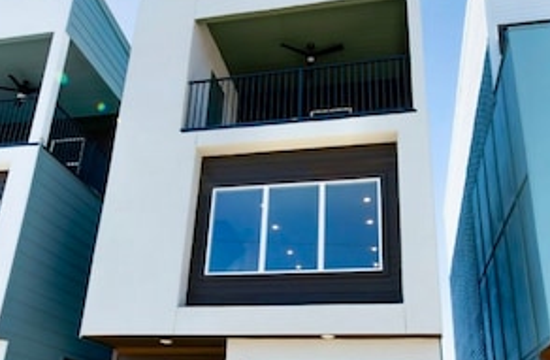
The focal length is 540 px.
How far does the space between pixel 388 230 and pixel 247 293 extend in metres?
2.31

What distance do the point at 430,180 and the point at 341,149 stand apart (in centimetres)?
162

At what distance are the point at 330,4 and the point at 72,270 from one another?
696cm

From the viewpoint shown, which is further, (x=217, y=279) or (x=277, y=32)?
(x=277, y=32)

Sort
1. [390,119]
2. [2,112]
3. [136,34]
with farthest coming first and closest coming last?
[2,112]
[136,34]
[390,119]

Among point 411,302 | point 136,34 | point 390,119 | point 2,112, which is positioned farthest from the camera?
point 2,112

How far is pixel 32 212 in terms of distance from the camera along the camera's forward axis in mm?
9533

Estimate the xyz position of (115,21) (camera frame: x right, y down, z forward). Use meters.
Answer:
(-3.65, -3.57, 13.04)

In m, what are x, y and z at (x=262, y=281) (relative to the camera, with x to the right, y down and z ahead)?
(-0.18, 1.56, 8.02)

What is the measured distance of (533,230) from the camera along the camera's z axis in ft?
24.9

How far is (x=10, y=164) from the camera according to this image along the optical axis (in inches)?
390

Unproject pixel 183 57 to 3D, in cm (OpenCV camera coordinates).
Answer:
(-161, -212, 996)

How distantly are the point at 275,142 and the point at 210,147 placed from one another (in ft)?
3.65

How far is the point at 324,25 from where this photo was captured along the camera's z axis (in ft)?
34.9

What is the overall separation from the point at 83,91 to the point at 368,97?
647cm

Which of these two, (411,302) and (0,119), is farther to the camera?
(0,119)

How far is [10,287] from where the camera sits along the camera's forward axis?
28.5ft

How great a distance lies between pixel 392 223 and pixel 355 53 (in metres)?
4.74

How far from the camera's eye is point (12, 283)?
8739 millimetres

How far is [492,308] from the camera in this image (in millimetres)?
11068

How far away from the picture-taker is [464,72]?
48.9 ft

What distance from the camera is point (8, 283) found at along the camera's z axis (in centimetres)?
865
